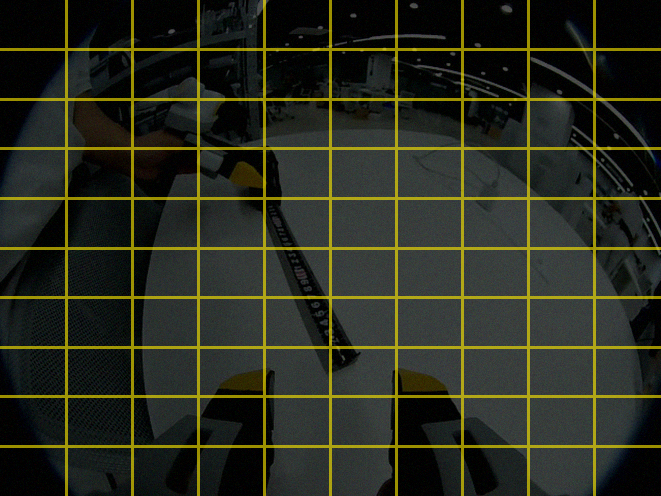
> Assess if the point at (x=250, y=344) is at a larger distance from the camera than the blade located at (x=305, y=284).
no
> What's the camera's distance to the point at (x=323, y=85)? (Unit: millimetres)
3804 mm
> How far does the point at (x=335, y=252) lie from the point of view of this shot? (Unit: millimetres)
255 mm
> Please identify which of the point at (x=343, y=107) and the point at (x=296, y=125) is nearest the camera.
the point at (x=296, y=125)
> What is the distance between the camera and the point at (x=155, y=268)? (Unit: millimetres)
222 mm
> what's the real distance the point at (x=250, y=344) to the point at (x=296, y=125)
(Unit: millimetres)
3730 mm
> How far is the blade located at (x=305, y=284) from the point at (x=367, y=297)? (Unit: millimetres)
65 mm
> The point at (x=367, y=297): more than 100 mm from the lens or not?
yes
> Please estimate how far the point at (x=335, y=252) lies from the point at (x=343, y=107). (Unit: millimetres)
4879 mm
